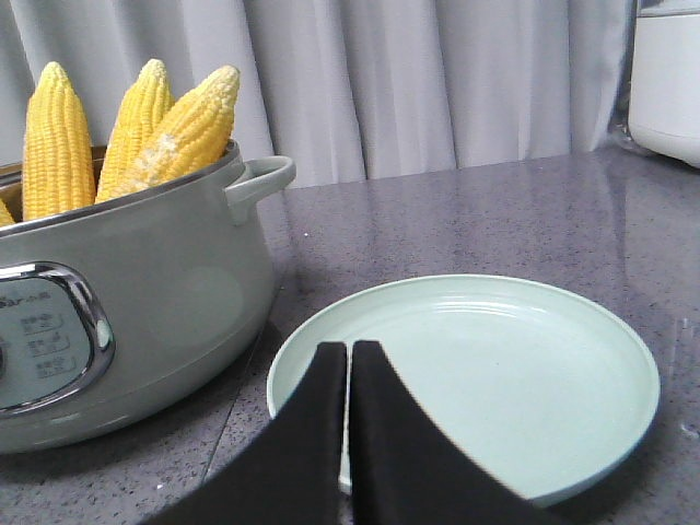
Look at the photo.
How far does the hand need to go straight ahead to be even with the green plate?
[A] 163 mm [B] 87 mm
A

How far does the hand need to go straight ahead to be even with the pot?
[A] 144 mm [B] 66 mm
A

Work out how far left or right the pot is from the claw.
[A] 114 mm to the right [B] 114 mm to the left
B

